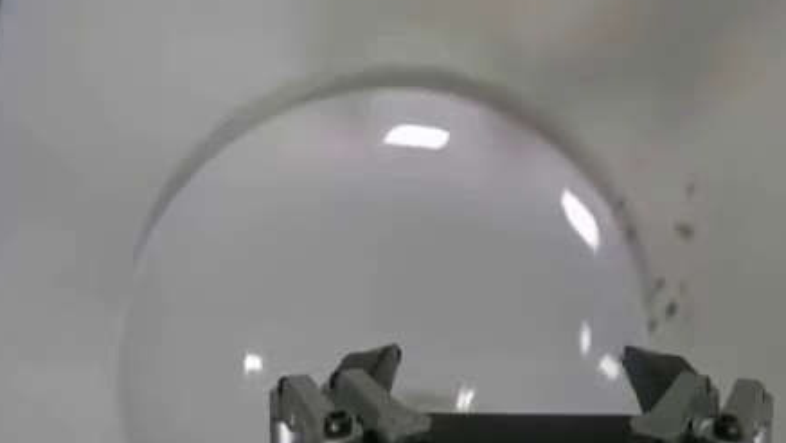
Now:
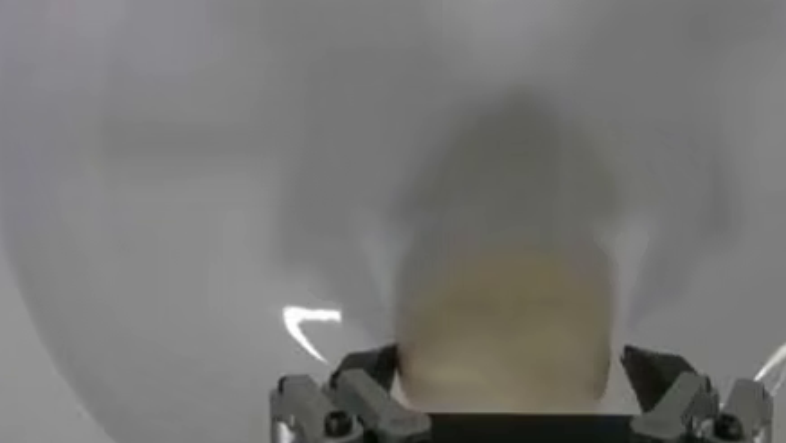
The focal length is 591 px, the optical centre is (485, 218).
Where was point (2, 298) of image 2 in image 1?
[81, 399]
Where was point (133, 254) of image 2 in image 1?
[178, 386]
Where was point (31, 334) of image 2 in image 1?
[94, 426]
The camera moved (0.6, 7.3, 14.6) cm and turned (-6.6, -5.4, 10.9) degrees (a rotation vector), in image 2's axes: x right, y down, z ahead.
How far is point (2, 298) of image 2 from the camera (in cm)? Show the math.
Same point in image 1: (81, 399)
Lens distortion: small
With the camera's turn undone = (81, 399) rotated by (6.6, 5.4, -10.9) degrees = (200, 381)
Disparity in x = 200 − 2 = 198 px
Pixels from centre = 200 − 485 = -285 px
Depth = (focal length × move right − pixels from centre × move ahead) ÷ disparity = (591 × 0.6 − (-285) × 14.6) ÷ 198 = (354.6 − (-4161)) ÷ 198 = 4515.6 ÷ 198 = 22.8 cm
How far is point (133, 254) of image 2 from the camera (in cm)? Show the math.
Same point in image 1: (178, 386)
Lens distortion: small
With the camera's turn undone = (178, 386) rotated by (6.6, 5.4, -10.9) degrees = (281, 355)
Disparity in x = 281 − 133 = 148 px
Pixels from centre = 281 − 485 = -204 px
Depth = (focal length × move right − pixels from centre × move ahead) ÷ disparity = (591 × 0.6 − (-204) × 14.6) ÷ 148 = (354.6 − (-2978.4)) ÷ 148 = 3333 ÷ 148 = 22.5 cm
